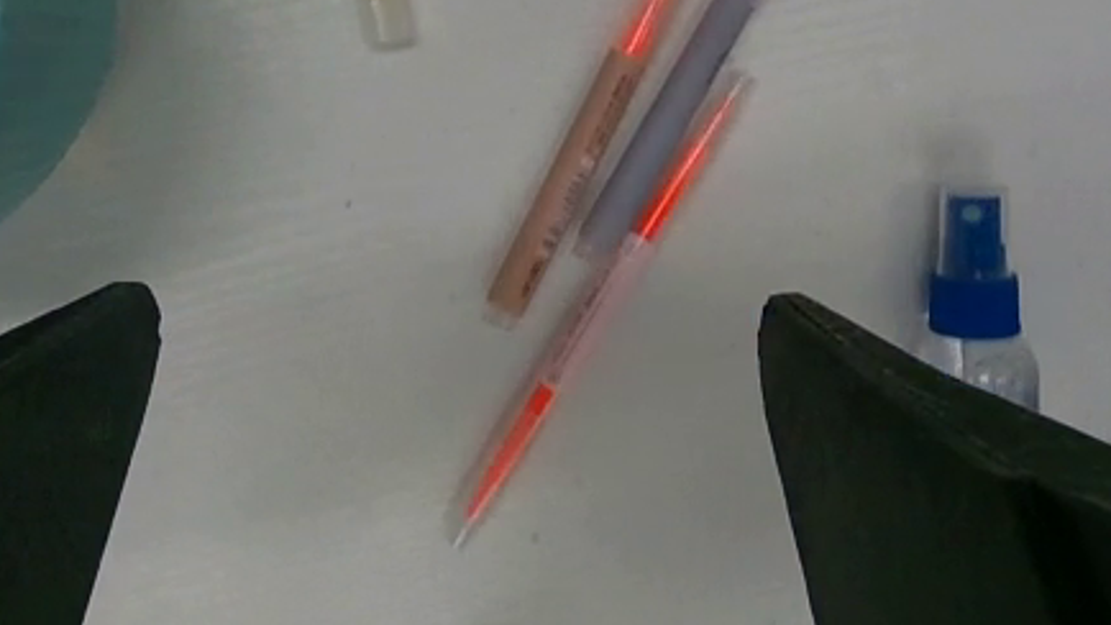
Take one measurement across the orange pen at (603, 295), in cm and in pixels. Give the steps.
Real size ≈ 14.7 cm
Edges: (459, 517), (746, 78)
Size in pixels = sqrt((746 - 459)^2 + (517 - 78)^2) = 524 px
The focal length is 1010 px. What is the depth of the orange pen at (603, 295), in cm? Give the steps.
Depth = focal length * real size / size in pixels = 1010 * 14.7 / 524 = 28.3 cm
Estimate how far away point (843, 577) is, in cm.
11.4
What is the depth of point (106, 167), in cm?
26.5
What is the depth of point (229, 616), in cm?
28.4
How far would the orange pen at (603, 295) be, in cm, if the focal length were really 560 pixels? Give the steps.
Depth = focal length * real size / size in pixels = 560 * 14.7 / 524 = 15.7 cm
